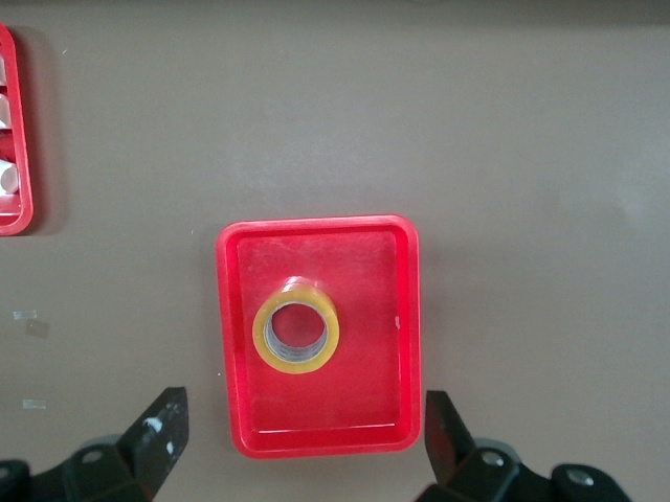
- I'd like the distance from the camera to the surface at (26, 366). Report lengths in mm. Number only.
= 566
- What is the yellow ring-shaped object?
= A roll of tape
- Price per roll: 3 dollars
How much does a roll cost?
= A roll costs 3 dollars.
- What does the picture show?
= A roll of yellow tape sits in a red tray on a grey surface, with black gripper fingers at the bottom edge.
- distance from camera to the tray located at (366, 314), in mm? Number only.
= 573
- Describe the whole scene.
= A red rectangular tray holding a roll of yellow tape lies on a plain grey surface. Part of another red tray with white objects in it shows at the left edge, and a few small pale scraps are stuck to the surface nearby. Two black gripper fingers reach in from the bottom.
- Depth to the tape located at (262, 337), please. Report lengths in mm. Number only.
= 516
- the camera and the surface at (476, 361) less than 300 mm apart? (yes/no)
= No.
